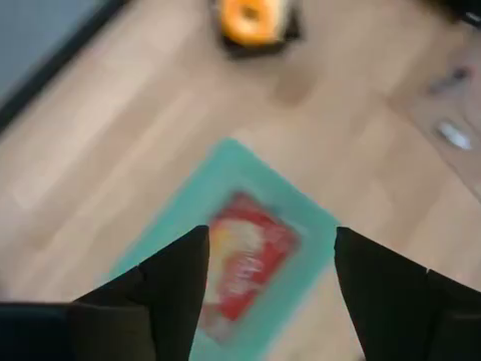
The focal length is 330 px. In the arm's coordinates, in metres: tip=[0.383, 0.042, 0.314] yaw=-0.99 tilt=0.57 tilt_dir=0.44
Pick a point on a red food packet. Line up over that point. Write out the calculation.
Red food packet: at (248, 255)
Going straight down, the gripper lands at: (227, 250)
Offset right in the picture ≈ 0.026 m
Offset up in the picture ≈ -0.006 m
Picture right, in the arm's axes = (cos(yaw), sin(yaw)) = (cos(-0.99), sin(-0.99)) = (0.549, -0.836)
Picture up, in the arm's axes = (-sin(yaw), cos(yaw)) = (0.836, 0.549)
Move = offset right × picture right + offset up × picture up = 0.026 × (0.549, -0.836) + (-0.006) × (0.836, 0.549) = (0.009, -0.025) m
New position = tip + move = (0.383, 0.042) + (0.009, -0.025) = (0.392, 0.017) m
Length of the move = √(0.009² + (-0.025)²) = 0.027 m
Lined up before moving (within 0.02 m)? 0.027 ≥ 0.02, so no
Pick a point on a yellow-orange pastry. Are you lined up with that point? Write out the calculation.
Yellow-orange pastry: at (253, 18)
Going straight down, the gripper lands at: (227, 250)
Offset right in the picture ≈ 0.027 m
Offset up in the picture ≈ 0.289 m
Picture right, in the arm's axes = (cos(yaw), sin(yaw)) = (cos(-0.99), sin(-0.99)) = (0.549, -0.836)
Picture up, in the arm's axes = (-sin(yaw), cos(yaw)) = (0.836, 0.549)
Move = offset right × picture right + offset up × picture up = 0.027 × (0.549, -0.836) + 0.289 × (0.836, 0.549) = (0.256, 0.136) m
New position = tip + move = (0.383, 0.042) + (0.256, 0.136) = (0.639, 0.178) m
Length of the move = √(0.256² + 0.136²) = 0.290 m
Lined up (within 0.02 m)? 0.290 ≥ 0.02, so no
